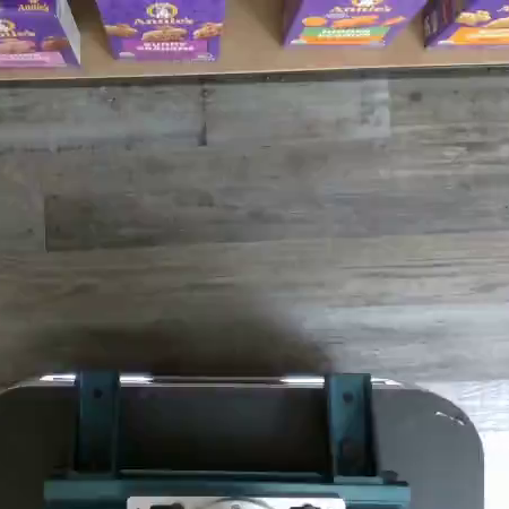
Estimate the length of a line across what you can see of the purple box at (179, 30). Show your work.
Real span ≈ 13.7 cm
Edges: (105, 30), (222, 30)
Span in the image = 222 - 105 = 117 px
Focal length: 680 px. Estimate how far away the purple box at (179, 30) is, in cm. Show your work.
Depth = focal length · real span / span in the image = 680 · 13.7 / 117 = 79.6 cm
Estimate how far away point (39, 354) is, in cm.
98.9
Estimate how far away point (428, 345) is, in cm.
97.5
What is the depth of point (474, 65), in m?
0.920
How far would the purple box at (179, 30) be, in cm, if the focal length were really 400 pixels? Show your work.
Depth = focal length · real span / span in the image = 400 · 13.7 / 117 = 46.8 cm
